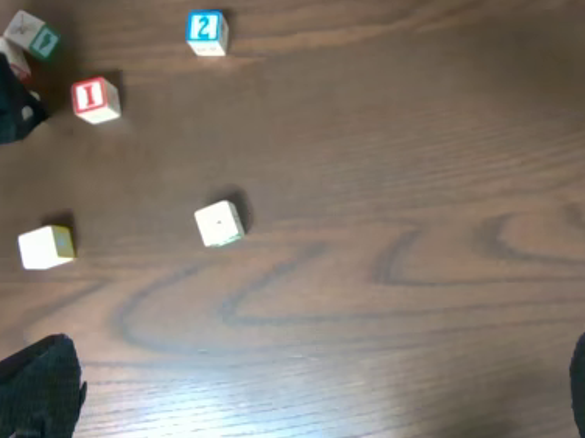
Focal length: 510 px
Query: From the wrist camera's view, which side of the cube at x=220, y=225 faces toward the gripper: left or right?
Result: right
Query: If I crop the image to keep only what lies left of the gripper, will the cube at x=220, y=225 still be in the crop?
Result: yes
